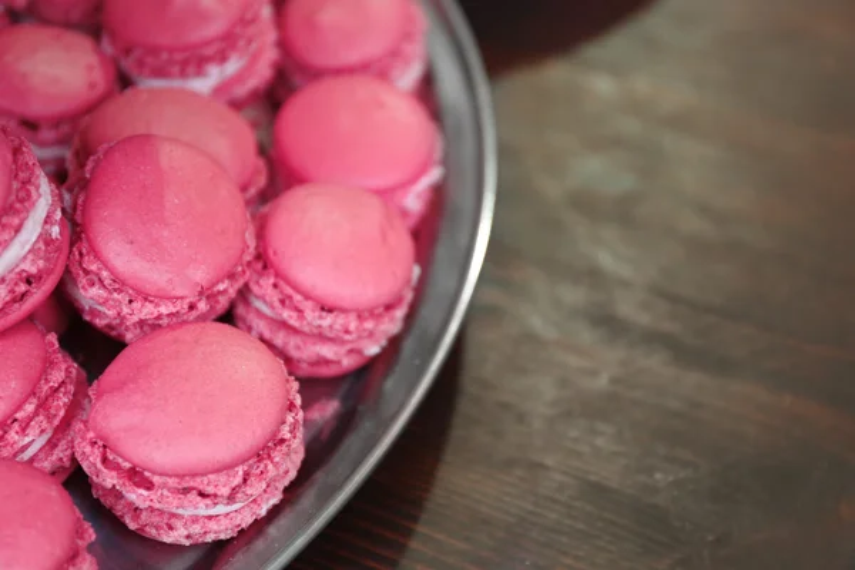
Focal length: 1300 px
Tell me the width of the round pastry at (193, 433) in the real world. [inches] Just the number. 1.8
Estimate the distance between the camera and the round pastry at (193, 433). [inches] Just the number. 9.9
